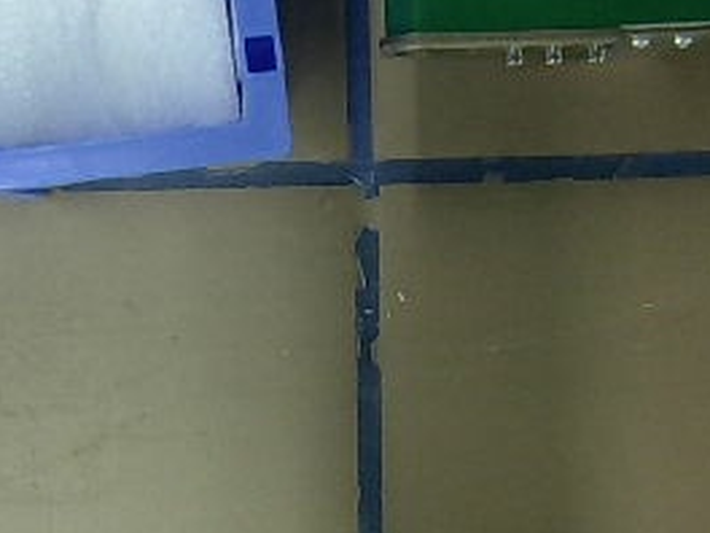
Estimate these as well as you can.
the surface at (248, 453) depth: 0.497 metres
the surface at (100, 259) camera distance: 0.491 metres
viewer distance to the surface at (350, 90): 0.496 metres
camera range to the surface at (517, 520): 0.506 metres
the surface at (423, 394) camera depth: 0.502 metres
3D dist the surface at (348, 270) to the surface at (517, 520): 0.123 metres
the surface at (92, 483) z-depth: 0.493 metres
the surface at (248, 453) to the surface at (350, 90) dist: 0.149 metres
